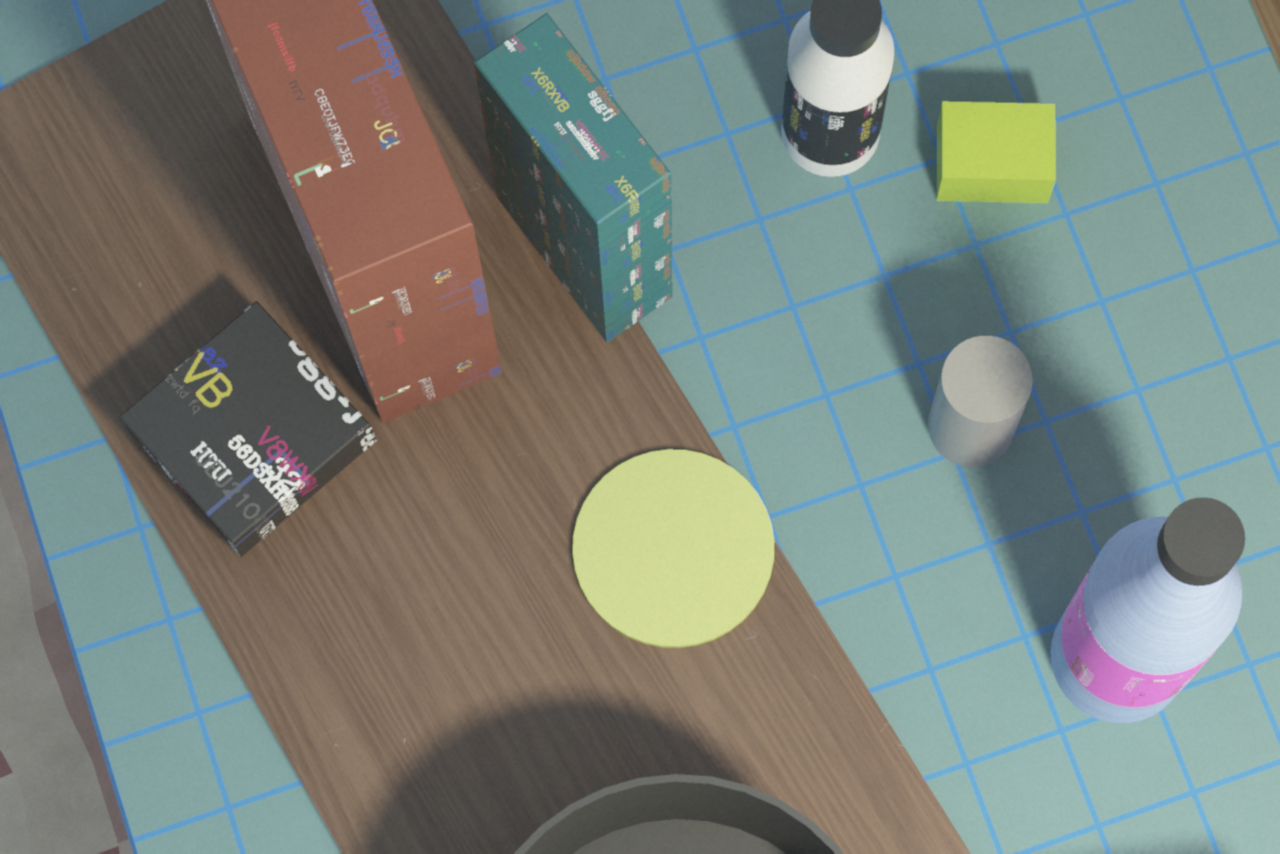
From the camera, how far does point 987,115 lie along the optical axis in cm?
140.4

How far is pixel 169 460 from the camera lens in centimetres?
136.6

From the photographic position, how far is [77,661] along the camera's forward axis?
1.376 m

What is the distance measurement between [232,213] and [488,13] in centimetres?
15.2

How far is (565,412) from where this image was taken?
1400 mm

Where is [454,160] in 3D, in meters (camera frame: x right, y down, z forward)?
(-0.085, -0.123, 1.432)

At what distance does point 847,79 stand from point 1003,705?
282mm

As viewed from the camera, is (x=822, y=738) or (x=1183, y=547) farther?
(x=822, y=738)

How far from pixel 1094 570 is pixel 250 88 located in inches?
15.11

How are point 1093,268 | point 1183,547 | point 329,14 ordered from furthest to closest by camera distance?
1. point 1093,268
2. point 329,14
3. point 1183,547

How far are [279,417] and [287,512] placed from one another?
44mm

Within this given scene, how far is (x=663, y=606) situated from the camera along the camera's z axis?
137.2 centimetres

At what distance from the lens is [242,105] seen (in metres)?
1.440

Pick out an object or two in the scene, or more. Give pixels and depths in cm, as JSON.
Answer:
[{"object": "block", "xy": [996, 152], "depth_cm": 139.9}]

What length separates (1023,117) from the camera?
55.24 inches

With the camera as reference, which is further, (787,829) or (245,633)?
(245,633)

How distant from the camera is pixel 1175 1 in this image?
1.450m

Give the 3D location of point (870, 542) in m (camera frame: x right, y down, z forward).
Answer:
(0.102, 0.051, 1.385)
